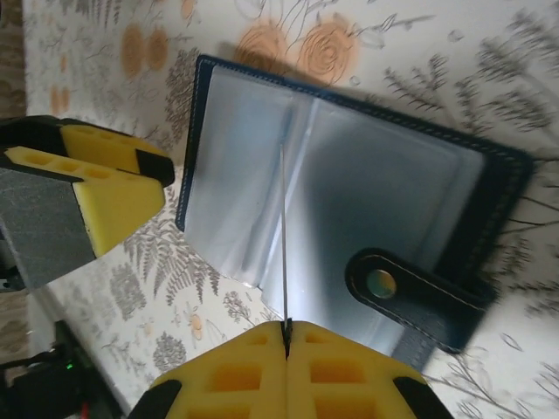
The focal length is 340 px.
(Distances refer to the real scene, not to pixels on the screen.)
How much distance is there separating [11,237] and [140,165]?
7.3 centimetres

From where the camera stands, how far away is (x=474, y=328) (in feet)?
0.327

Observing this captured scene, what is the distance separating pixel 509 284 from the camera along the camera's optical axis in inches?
4.10

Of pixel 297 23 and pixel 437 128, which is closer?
pixel 437 128

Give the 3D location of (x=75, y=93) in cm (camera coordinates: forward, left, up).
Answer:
(35.8, 21.9, 12.2)

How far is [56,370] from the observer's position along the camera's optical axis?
38.1 cm

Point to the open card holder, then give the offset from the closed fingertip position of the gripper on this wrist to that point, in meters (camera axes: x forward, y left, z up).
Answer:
(393, 175), offset (0.031, -0.039, 0.048)

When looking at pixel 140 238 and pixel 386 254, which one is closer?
pixel 386 254

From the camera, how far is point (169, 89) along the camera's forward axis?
228mm

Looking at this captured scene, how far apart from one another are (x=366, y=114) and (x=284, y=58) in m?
0.054

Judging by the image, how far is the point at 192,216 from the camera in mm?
201

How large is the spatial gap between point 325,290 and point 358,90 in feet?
0.276

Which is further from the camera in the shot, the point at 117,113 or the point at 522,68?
the point at 117,113

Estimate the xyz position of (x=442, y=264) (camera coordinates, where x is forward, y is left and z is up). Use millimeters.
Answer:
(112, -53, -18)

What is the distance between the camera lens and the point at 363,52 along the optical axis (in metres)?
0.131

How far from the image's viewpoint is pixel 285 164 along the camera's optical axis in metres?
0.155

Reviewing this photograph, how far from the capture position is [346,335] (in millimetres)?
144

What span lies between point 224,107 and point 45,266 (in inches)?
4.29
